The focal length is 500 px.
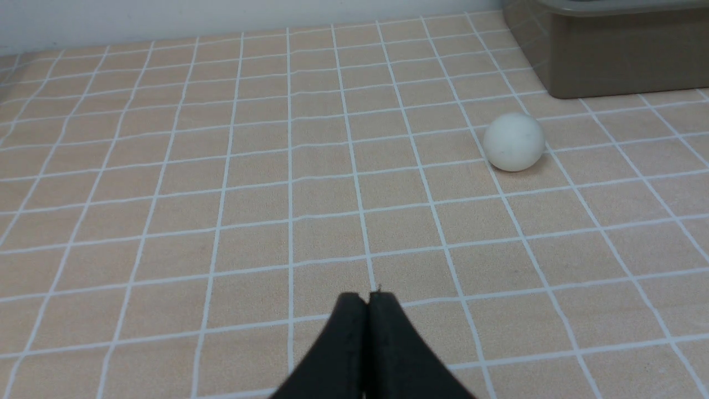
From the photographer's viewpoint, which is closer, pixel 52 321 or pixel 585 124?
pixel 52 321

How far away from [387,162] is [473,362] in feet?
0.548

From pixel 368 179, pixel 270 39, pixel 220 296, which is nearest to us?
pixel 220 296

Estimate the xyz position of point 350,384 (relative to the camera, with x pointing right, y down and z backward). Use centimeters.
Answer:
(-0.1, 2.8, -7.7)

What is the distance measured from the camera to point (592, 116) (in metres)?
0.404

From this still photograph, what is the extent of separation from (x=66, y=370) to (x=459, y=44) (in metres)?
0.432

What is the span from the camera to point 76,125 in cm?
42.2

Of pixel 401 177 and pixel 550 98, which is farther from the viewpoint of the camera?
pixel 550 98

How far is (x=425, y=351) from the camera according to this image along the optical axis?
0.289 ft

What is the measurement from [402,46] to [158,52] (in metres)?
0.250

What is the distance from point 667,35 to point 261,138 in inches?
12.30

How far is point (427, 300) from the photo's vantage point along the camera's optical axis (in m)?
0.281

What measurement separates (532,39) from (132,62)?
0.380 meters

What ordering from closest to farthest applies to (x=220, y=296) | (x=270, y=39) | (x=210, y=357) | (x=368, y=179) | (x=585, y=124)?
(x=210, y=357) → (x=220, y=296) → (x=368, y=179) → (x=585, y=124) → (x=270, y=39)

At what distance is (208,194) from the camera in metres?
0.353

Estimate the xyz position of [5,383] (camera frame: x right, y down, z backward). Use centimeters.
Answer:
(-17.8, 9.0, -25.3)

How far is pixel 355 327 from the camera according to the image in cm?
9.6

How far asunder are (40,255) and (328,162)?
19.8 centimetres

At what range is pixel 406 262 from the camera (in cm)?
30.2

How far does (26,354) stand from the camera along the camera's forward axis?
265 mm

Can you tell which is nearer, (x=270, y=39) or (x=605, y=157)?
(x=605, y=157)

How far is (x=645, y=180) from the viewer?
34.7 cm

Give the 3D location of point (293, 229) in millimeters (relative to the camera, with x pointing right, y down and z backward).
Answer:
(-41, 15, -325)
